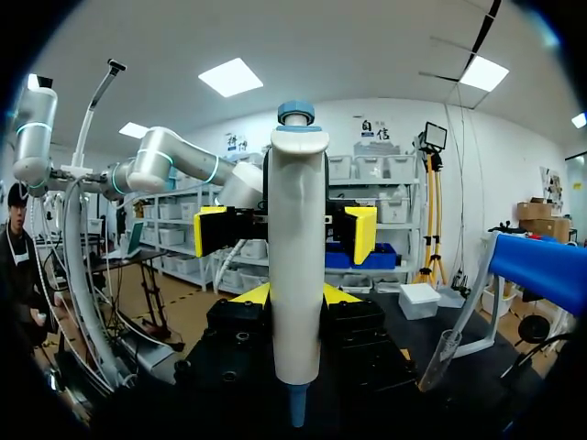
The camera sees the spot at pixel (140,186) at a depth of 40.0 cm.
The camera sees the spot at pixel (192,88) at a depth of 182.8 cm.
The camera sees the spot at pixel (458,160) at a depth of 183.0 cm.
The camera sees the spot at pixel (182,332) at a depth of 127.5 cm.
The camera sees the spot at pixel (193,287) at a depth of 234.8 cm.
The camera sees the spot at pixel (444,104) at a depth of 184.2 cm.
